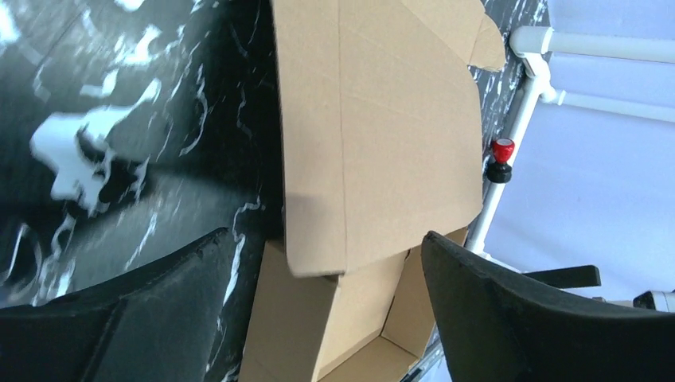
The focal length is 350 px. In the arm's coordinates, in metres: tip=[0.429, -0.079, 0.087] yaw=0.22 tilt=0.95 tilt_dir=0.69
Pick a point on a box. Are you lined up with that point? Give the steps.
Box: at (341, 328)
Spot straight below the gripper: (307, 226)
Error right in the picture ≈ 0.106 m
Error up in the picture ≈ -0.205 m
Picture right, in the arm's axes = (cos(yaw), sin(yaw)) = (cos(0.22), sin(0.22)) = (0.976, 0.218)
Picture up, in the arm's axes = (-sin(yaw), cos(yaw)) = (-0.218, 0.976)
Move = error right * picture right + error up * picture up = 0.106 * (0.976, 0.218) + (-0.205) * (-0.218, 0.976) = (0.148, -0.177) m
New position = tip + move = (0.429, -0.079) + (0.148, -0.177) = (0.577, -0.256) m
Distance to move = sqrt(0.148^2 + (-0.177)^2) = 0.231 m
Lined up (within 0.02 m)? 0.231 >= 0.02, so no
